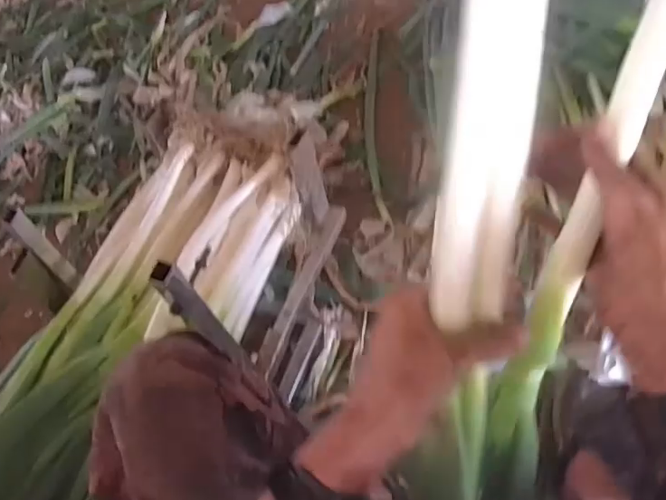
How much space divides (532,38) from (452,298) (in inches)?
6.39

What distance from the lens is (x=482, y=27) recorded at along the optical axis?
27.6cm

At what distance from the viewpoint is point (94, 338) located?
0.644 m

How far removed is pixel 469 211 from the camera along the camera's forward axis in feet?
1.028

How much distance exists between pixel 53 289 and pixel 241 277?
30.5 cm

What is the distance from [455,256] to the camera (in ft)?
1.062

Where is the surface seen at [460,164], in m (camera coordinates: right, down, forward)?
(0.071, -0.049, 0.306)

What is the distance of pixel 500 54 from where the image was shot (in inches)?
10.98

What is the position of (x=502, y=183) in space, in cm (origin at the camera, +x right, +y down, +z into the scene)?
(9.5, -3.9, 30.6)

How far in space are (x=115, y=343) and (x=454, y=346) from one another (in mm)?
469

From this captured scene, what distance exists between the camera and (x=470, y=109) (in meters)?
0.293

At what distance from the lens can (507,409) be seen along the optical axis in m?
0.413

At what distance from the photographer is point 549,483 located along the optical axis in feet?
2.327

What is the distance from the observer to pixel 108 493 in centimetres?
43.0

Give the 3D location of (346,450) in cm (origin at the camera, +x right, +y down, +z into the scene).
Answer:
(0.5, 11.8, 31.6)
